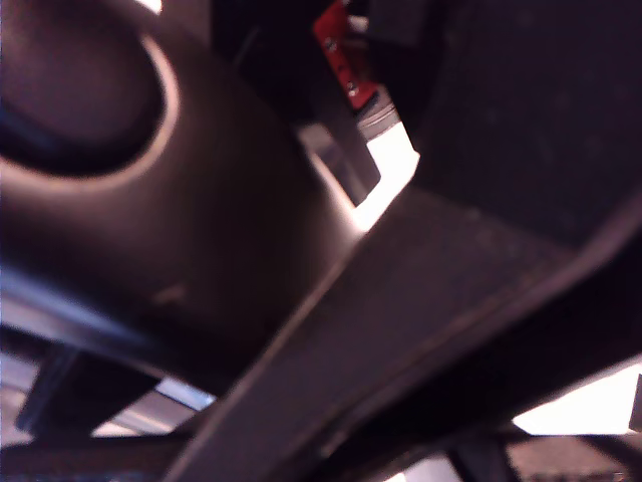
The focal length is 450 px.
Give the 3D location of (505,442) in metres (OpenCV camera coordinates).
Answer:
(0.022, 0.024, 0.058)

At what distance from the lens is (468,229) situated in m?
0.048

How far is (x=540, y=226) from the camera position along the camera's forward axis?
0.046m

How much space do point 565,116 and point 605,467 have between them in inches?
1.57

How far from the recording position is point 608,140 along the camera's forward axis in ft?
0.141

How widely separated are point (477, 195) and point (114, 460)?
0.173ft

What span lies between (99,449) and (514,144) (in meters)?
0.061

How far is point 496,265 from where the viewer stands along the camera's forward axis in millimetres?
47

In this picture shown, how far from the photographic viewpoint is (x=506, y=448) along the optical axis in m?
0.057

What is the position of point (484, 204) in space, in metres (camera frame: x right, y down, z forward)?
(0.016, -0.005, 0.048)

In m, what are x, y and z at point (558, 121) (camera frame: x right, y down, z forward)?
(0.022, -0.013, 0.044)

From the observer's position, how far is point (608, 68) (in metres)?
0.042

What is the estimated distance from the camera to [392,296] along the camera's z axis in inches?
2.01

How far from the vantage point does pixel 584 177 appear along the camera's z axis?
4.4cm

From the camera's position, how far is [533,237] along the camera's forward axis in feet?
0.151
